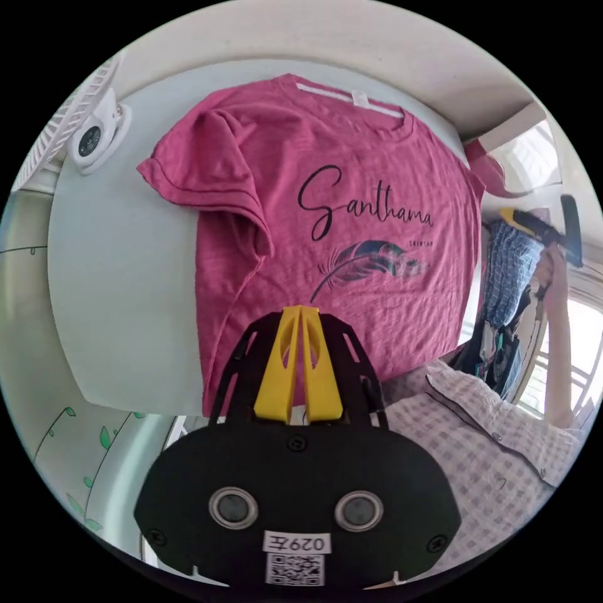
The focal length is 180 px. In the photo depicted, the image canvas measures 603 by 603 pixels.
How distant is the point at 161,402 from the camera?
0.207 metres

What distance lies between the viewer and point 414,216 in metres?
0.246

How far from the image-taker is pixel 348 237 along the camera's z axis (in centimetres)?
22.6

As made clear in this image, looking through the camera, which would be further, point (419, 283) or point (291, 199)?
point (419, 283)

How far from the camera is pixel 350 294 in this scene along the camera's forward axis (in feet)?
0.802

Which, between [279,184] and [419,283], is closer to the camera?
[279,184]

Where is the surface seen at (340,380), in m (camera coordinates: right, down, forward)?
(0.016, 0.032, 0.073)

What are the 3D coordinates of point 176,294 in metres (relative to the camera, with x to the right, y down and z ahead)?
(-0.161, -0.016, 0.186)

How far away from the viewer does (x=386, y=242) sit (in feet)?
0.796

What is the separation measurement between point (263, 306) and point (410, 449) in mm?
204

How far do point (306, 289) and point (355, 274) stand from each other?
2.93 inches

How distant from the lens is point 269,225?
0.198 m

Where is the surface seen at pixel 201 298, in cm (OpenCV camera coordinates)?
(-12.4, -1.0, 18.9)

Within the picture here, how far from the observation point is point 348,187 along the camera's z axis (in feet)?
0.687

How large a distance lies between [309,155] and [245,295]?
0.677ft

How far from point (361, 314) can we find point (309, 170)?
21.6cm

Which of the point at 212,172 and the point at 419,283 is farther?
the point at 419,283

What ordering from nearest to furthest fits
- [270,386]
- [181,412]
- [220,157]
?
1. [270,386]
2. [220,157]
3. [181,412]

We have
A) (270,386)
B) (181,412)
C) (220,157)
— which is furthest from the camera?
(181,412)

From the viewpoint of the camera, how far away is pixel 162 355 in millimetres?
195

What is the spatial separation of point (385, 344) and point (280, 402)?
0.266 m

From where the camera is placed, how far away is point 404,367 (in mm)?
311

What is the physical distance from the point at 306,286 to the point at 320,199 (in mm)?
117
